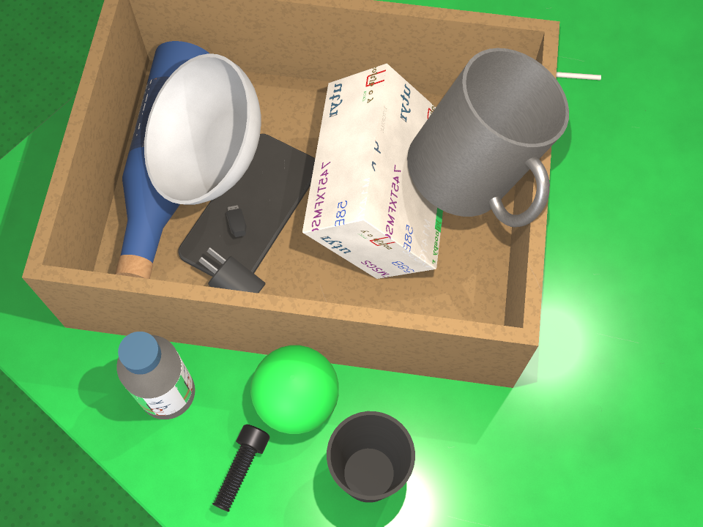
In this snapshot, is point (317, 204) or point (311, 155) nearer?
point (317, 204)

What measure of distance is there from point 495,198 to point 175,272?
11.72 inches

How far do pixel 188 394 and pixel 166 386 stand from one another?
62 mm

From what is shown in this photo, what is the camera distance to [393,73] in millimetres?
802

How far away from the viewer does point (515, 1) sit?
0.975m

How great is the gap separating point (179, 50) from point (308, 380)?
34.4cm

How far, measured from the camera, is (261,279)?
2.710ft

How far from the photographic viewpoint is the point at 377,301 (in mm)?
843

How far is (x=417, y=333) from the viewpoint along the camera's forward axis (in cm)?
71.7

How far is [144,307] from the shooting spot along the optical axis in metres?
0.751

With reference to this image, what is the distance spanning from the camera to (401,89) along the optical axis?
80.9 cm

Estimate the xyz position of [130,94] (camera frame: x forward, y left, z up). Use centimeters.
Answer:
(89.7, 21.1, 16.2)

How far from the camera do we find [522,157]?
71.1 cm

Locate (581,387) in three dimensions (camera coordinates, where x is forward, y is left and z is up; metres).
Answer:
(0.816, -0.200, -0.108)

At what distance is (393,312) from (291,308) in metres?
0.078

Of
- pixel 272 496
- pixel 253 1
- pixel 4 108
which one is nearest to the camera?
pixel 272 496
